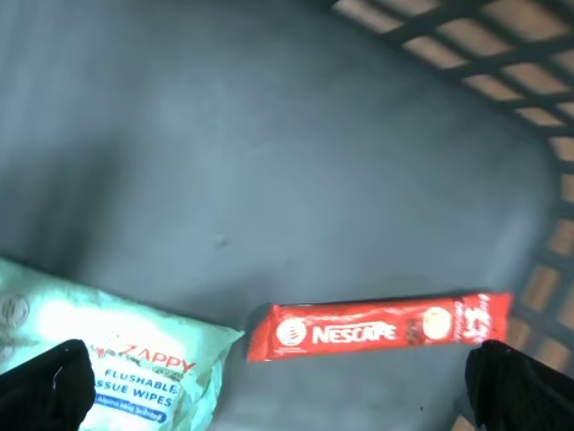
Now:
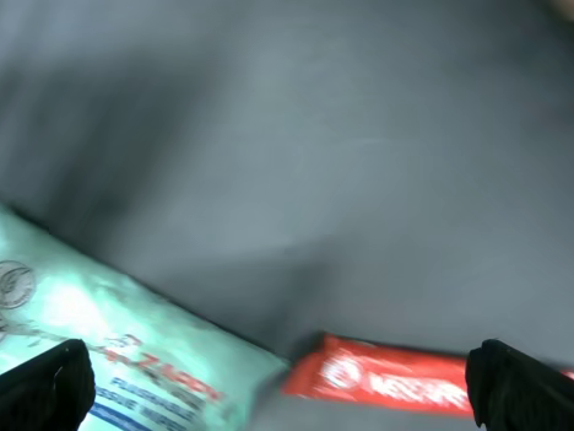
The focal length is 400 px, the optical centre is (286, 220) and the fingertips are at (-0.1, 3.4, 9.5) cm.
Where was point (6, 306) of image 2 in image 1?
[10, 327]
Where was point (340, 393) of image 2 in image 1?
[293, 349]
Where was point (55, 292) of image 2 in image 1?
[46, 310]
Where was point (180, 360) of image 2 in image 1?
[155, 344]
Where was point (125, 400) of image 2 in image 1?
[119, 387]
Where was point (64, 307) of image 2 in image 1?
[55, 319]
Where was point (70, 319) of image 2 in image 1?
[62, 328]
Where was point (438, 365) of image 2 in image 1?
[370, 311]
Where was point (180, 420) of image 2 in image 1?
[166, 394]
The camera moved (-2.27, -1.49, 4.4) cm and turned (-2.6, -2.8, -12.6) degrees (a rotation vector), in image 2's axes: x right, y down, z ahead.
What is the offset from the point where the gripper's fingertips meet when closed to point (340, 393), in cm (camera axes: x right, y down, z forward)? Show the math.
Match in image 1: (293, 349)
Lens distortion: small
Without the rotation = (293, 349) rotated by (2.6, 2.8, 12.6) degrees = (286, 330)
Parallax in y = 330 - 393 = -63 px
Pixels from centre = 330 - 220 = 110 px
Depth = (focal length * move down - pixels from centre * move ahead) / parallax = (400 * (-1.49) - 110 * 4.4) / (-63) = (-596 - 484) / (-63) = -1080 / (-63) = 17.1 cm
Right of the camera = (x - centre x) * depth / focal length = (340 - 286) * 17.1 / 400 = 2.3 cm
Down from the camera = (y - centre y) * depth / focal length = (393 - 220) * 17.1 / 400 = 7.4 cm
Offset = (right, down, depth) - fingertips = (2.3, 7.4, 17.1) - (-0.1, 3.4, 9.5) = (2.4, 4.0, 7.6) cm
Between the fingers? no
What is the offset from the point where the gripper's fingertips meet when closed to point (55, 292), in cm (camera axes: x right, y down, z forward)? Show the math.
Match in image 1: (46, 310)
Lens distortion: small
Without the rotation = (46, 310) rotated by (2.6, 2.8, 12.6) degrees = (62, 239)
Parallax in y = 239 - 292 = -53 px
Pixels from centre = 239 - 220 = 19 px
Depth = (focal length * move down - pixels from centre * move ahead) / parallax = (400 * (-1.49) - 19 * 4.4) / (-53) = (-596 - 83.6) / (-53) = -679.6 / (-53) = 12.8 cm
Right of the camera = (x - centre x) * depth / focal length = (55 - 286) * 12.8 / 400 = -7.4 cm
Down from the camera = (y - centre y) * depth / focal length = (292 - 220) * 12.8 / 400 = 2.3 cm
Offset = (right, down, depth) - fingertips = (-7.4, 2.3, 12.8) - (-0.1, 3.4, 9.5) = (-7.3, -1.1, 3.3) cm
Between the fingers? no
